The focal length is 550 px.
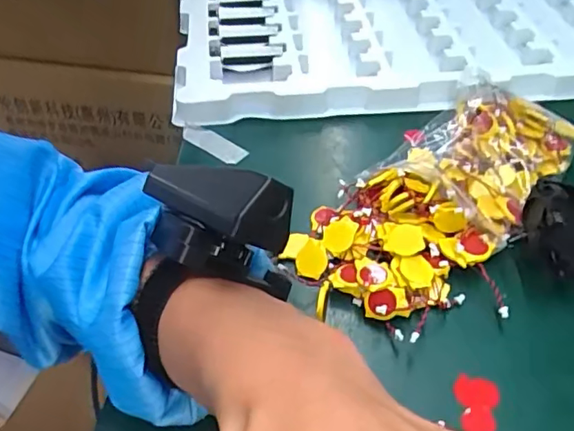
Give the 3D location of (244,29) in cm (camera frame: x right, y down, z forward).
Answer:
(-4.0, -17.5, 51.1)

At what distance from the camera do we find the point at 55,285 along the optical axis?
0.26m

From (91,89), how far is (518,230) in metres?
0.72

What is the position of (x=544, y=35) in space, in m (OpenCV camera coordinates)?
(0.225, -0.157, 0.477)

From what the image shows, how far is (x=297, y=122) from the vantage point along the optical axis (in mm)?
443

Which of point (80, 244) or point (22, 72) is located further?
point (22, 72)

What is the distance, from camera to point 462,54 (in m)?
0.47

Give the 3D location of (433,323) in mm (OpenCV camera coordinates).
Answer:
(83, 61, 317)

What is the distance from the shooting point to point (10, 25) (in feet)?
2.64

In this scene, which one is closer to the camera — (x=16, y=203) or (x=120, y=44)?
(x=16, y=203)

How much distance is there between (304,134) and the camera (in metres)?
0.45

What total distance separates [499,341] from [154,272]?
0.19 m

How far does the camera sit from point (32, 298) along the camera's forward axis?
0.934 feet

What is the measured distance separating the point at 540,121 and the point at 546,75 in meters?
0.06

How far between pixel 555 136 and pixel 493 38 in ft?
0.52

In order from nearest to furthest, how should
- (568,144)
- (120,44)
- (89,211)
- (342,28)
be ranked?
1. (89,211)
2. (568,144)
3. (342,28)
4. (120,44)

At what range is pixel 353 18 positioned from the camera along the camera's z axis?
1.746 ft

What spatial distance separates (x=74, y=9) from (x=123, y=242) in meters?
0.69

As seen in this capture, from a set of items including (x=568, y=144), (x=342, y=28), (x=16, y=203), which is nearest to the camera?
(x=16, y=203)

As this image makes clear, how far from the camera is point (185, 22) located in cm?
53.6

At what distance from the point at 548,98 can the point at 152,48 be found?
0.60 metres

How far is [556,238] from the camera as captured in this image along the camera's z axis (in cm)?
33.4
